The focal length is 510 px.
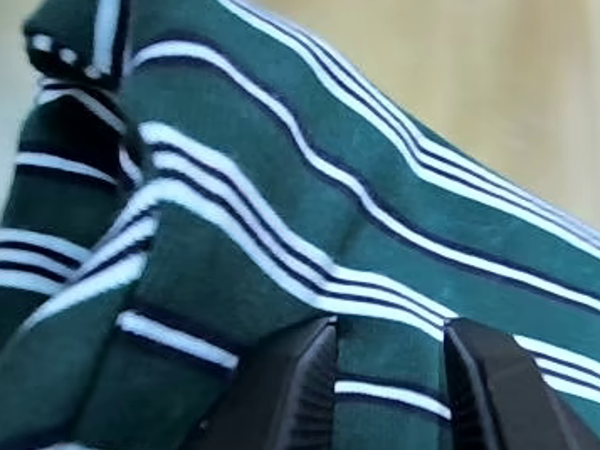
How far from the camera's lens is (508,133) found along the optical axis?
0.571ft

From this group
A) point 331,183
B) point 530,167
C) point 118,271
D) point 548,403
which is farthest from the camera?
point 530,167

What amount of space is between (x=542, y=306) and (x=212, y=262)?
0.086m

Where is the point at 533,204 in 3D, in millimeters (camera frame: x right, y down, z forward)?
(67, -7, 140)

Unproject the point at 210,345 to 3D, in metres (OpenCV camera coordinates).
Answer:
(-0.015, 0.020, 0.088)

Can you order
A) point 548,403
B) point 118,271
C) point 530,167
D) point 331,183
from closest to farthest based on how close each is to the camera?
point 548,403
point 118,271
point 331,183
point 530,167

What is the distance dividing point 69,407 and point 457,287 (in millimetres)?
83

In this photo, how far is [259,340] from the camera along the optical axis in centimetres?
9.2

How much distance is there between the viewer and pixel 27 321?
82 millimetres

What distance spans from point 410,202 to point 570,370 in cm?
6.0

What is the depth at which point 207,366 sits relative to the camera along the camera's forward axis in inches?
3.43

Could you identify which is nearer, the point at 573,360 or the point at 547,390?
the point at 547,390

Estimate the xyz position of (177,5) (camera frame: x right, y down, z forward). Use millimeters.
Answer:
(-22, -40, 105)

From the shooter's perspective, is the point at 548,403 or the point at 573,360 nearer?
the point at 548,403

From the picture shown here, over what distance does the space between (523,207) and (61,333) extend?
0.375 feet

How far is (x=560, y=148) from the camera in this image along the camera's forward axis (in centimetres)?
18.2

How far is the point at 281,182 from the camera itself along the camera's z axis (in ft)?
0.353

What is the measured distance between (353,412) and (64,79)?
83 millimetres

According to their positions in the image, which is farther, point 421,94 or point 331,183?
point 421,94

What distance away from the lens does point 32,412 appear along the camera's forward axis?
0.249ft

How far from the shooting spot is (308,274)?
0.345 ft

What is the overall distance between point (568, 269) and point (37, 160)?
12.6 centimetres

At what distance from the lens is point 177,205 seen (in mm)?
92
